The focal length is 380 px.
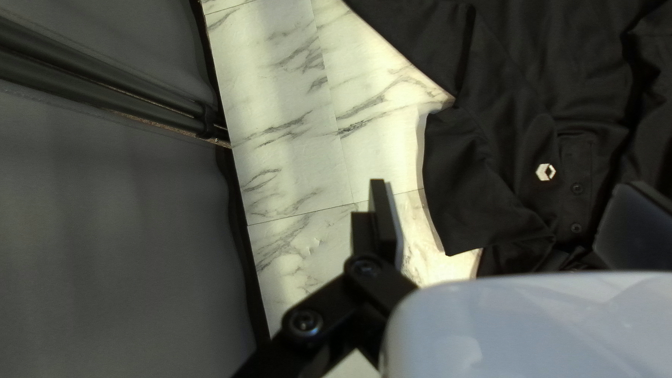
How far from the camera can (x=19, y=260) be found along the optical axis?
252 mm

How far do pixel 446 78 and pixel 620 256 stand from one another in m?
0.39

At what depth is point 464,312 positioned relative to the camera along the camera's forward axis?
0.07 m

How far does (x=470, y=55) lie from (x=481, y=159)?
0.442ft

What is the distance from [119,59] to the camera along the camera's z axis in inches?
14.38

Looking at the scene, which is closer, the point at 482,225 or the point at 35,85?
the point at 35,85

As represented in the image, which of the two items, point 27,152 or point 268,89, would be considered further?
point 268,89

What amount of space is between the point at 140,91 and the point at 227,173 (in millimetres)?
177

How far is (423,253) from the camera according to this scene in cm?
49.8

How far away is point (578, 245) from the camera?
0.46m

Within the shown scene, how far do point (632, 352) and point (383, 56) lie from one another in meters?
0.49

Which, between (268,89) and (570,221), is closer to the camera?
(570,221)

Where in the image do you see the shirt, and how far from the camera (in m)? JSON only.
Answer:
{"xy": [518, 105], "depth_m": 0.457}

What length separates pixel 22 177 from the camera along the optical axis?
26.5 cm

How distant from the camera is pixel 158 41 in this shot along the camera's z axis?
1.475ft

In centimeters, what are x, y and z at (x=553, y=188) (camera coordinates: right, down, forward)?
(26.4, -1.2, 46.3)

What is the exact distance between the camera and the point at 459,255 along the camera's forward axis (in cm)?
49.1

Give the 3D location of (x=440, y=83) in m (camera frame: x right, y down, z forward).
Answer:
(0.132, -0.147, 0.487)
